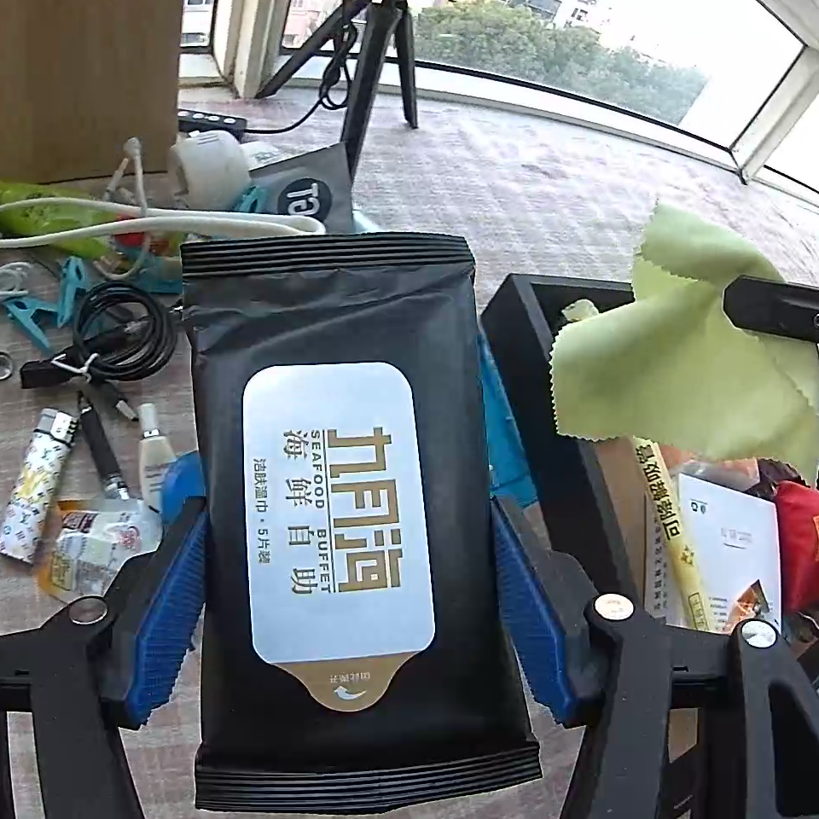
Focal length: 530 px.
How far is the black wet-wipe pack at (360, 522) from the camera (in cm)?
11.8
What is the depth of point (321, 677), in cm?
9.6
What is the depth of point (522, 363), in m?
0.31
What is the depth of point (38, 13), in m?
0.23
